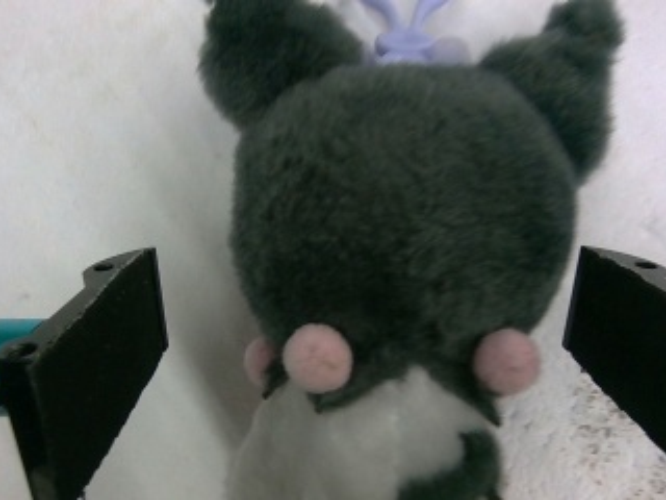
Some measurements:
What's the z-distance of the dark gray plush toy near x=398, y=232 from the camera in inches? 2.6 inches
